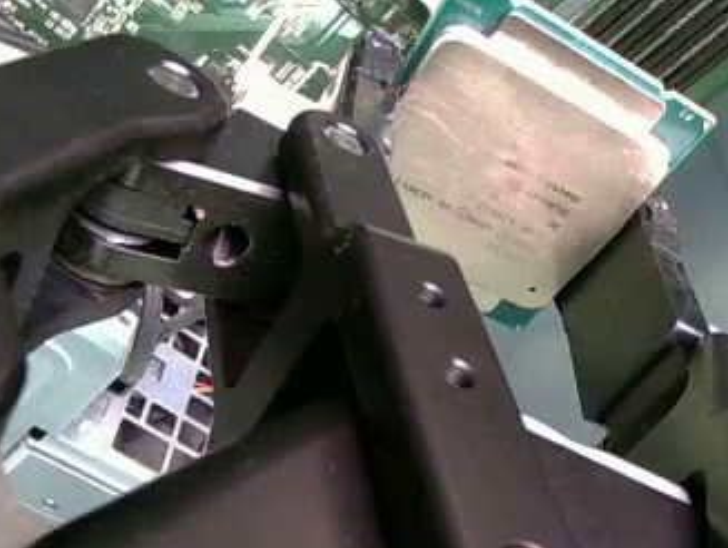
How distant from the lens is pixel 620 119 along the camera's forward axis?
140mm

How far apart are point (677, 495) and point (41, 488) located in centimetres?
26.0

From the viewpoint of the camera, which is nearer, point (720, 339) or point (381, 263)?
point (381, 263)

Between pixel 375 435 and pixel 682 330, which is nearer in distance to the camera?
pixel 375 435

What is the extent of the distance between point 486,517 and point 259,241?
0.056 meters

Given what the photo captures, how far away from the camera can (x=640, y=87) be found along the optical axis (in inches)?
5.51

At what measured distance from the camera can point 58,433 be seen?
287mm

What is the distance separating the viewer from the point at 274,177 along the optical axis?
11.7 centimetres

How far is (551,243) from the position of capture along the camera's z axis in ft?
0.500

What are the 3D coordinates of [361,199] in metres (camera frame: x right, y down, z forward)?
(0.000, -0.009, 0.108)

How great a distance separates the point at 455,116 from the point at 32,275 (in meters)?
0.069

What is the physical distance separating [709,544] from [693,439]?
2.1cm

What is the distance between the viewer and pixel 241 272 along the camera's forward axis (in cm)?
11.5

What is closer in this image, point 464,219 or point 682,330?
point 682,330

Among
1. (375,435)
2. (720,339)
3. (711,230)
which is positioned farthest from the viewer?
(711,230)

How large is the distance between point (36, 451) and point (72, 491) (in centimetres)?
2.1

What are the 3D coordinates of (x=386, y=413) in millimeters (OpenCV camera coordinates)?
(2, 12, 78)

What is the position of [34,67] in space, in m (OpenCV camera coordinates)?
(-0.035, -0.022, 0.099)

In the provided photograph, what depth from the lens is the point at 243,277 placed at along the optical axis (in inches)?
4.55

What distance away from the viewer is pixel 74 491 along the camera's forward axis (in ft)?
1.004

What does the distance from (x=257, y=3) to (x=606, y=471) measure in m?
0.220

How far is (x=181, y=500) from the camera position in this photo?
0.221ft

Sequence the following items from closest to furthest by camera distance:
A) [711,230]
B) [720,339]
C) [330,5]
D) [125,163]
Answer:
[125,163] → [720,339] → [711,230] → [330,5]
